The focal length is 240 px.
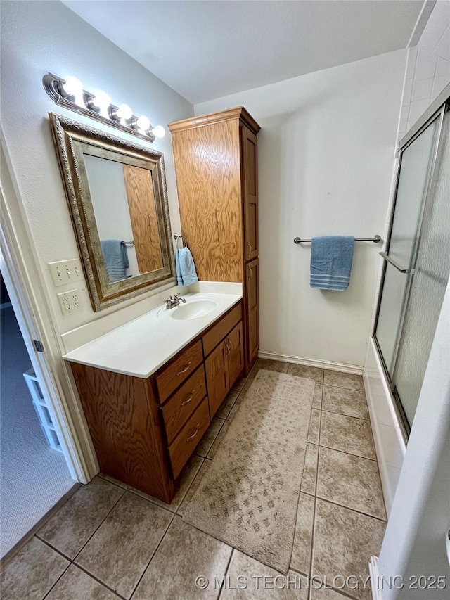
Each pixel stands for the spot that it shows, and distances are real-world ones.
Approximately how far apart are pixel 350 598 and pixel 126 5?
8.91 ft

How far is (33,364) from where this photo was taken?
116cm

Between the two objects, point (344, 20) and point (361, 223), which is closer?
point (344, 20)

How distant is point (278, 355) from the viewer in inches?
96.3

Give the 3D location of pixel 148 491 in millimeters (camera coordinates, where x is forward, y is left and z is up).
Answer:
(1281, 415, -1032)

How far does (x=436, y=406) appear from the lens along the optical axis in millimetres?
624

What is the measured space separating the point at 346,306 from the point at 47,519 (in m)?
2.38

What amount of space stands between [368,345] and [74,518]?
88.9 inches

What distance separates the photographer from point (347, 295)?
2018 mm

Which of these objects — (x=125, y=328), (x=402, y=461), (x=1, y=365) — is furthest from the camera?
(x=1, y=365)

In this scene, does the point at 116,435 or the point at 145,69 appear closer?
the point at 116,435

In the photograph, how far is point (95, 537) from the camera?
1126mm

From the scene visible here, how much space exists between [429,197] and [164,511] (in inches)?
81.2

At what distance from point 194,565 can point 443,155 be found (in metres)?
2.11

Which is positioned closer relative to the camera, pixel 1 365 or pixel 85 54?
pixel 85 54

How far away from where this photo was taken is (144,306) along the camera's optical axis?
5.47 ft

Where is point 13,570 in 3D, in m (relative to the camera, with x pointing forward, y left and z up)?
(1.02, 0.91, -1.16)

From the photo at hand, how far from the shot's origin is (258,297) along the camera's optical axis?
2326 millimetres

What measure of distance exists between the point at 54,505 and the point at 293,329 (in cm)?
206

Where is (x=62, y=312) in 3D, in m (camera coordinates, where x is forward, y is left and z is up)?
(1.17, 0.80, -0.06)

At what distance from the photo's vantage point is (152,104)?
5.33 feet

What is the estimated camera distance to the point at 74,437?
128cm

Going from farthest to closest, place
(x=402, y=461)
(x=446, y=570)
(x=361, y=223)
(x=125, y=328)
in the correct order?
1. (x=361, y=223)
2. (x=125, y=328)
3. (x=402, y=461)
4. (x=446, y=570)
